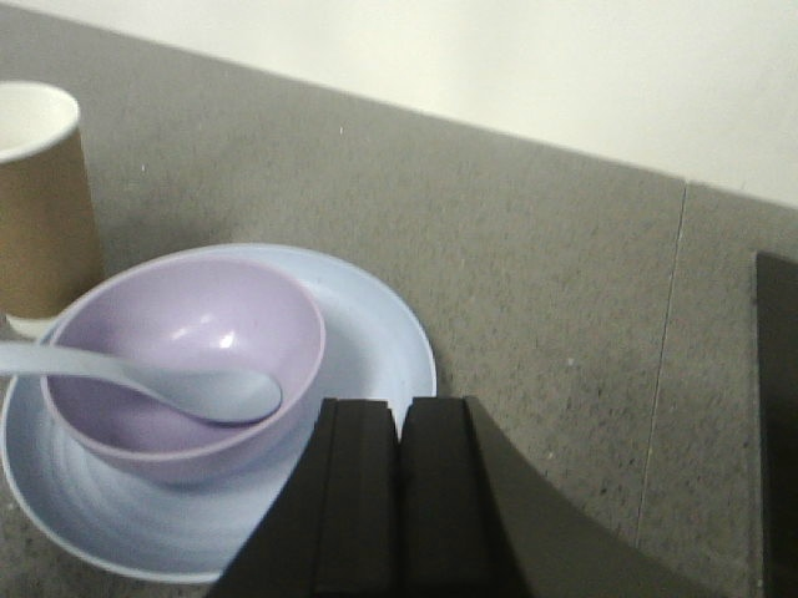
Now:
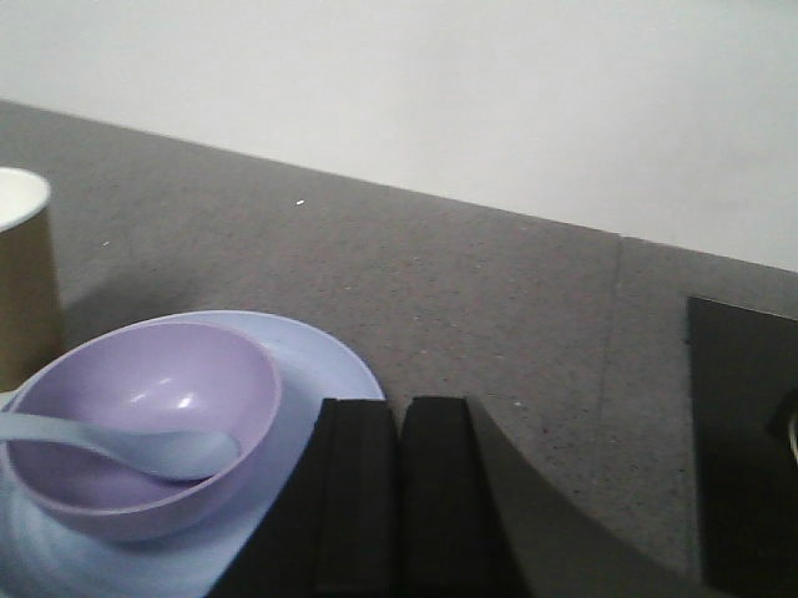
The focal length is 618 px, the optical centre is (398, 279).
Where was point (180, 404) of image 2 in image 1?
[222, 343]
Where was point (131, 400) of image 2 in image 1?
[172, 337]
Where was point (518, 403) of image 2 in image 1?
[570, 361]
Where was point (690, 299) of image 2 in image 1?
[759, 255]
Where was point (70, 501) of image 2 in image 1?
[110, 439]
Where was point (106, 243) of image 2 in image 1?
[142, 166]
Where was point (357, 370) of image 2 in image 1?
[401, 316]
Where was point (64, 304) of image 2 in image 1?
[101, 229]
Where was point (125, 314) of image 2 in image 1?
[163, 243]
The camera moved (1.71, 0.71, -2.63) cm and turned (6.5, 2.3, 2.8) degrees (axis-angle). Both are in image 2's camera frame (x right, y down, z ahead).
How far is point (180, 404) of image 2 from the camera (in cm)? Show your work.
Same point in image 1: (222, 343)
Lens distortion: small
Without the rotation = (222, 343) rotated by (-6.5, -2.3, -2.8) degrees = (196, 426)
Disparity in y = 426 − 404 = 22 px
Pixels from centre = 426 − 279 = 147 px
Depth = (focal length × move down − pixels from centre × move ahead) ÷ disparity = (618 × 0.71 − 147 × (-2.63)) ÷ 22 = (438.78 − (-386.61)) ÷ 22 = 825.39 ÷ 22 = 37.5 cm
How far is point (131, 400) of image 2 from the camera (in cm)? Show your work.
Same point in image 1: (172, 337)
Lens distortion: small
Without the rotation = (172, 337) rotated by (-6.5, -2.3, -2.8) degrees = (144, 422)
Disparity in y = 422 − 400 = 22 px
Pixels from centre = 422 − 279 = 143 px
Depth = (focal length × move down − pixels from centre × move ahead) ÷ disparity = (618 × 0.71 − 143 × (-2.63)) ÷ 22 = (438.78 − (-376.09)) ÷ 22 = 814.87 ÷ 22 = 37.0 cm
